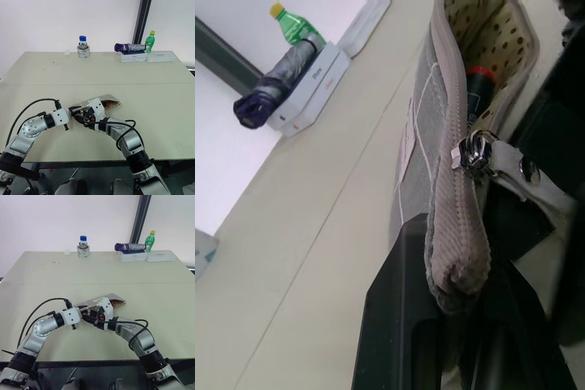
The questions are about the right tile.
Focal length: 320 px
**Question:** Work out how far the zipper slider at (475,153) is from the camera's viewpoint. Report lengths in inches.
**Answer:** 2.7 inches

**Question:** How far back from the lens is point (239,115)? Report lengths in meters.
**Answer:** 0.532 meters

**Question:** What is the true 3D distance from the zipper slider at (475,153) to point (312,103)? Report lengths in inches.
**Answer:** 20.9 inches

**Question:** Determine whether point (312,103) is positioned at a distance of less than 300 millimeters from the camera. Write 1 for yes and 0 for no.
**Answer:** 0

